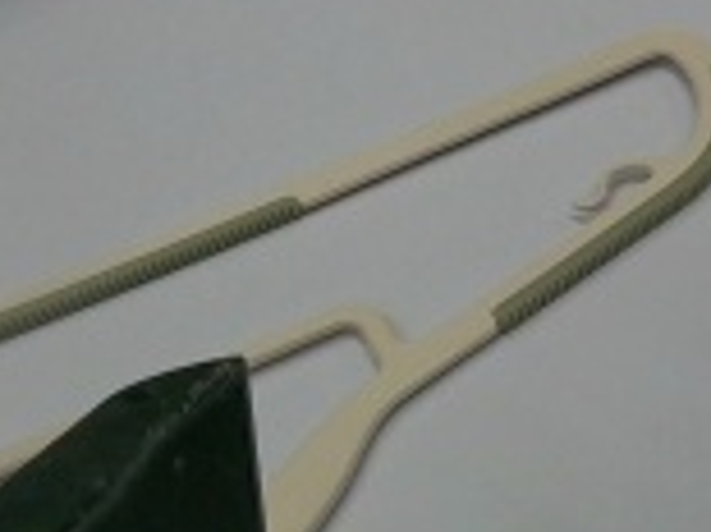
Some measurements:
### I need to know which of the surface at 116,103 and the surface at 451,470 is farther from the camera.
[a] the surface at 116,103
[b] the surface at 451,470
a

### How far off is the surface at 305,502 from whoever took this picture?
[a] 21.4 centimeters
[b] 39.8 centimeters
a

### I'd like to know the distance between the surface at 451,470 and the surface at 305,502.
3.1 centimeters

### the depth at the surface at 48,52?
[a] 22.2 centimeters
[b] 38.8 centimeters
b

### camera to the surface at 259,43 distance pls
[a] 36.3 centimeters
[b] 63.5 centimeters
a

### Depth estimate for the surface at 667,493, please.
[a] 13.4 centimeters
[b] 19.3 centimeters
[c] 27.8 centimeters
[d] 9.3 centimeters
b

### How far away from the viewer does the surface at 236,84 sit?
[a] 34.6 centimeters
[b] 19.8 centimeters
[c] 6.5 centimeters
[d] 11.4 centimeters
a

